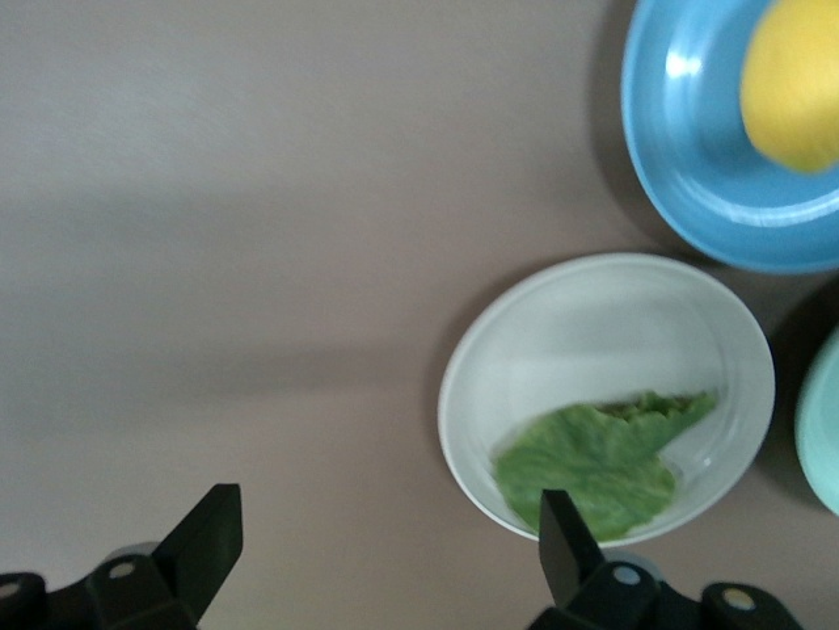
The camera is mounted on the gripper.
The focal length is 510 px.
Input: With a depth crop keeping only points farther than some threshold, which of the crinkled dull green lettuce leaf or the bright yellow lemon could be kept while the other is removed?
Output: the crinkled dull green lettuce leaf
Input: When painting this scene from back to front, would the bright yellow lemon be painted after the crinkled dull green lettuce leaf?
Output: yes
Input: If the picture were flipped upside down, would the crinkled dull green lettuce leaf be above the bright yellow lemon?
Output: yes
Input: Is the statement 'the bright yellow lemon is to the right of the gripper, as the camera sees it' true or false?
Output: true
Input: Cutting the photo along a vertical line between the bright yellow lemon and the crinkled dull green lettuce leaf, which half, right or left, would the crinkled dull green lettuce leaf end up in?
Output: left
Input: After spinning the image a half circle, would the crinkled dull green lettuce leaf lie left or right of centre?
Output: left
